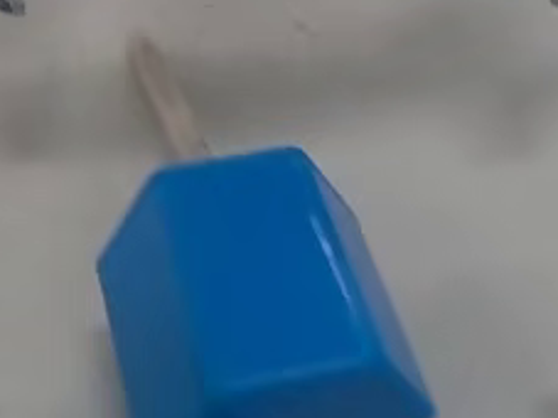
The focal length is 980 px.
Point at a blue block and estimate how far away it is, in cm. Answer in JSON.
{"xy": [256, 330], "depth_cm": 9.4}
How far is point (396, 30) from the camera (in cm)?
16.4
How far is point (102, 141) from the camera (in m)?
0.146
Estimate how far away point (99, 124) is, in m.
0.149
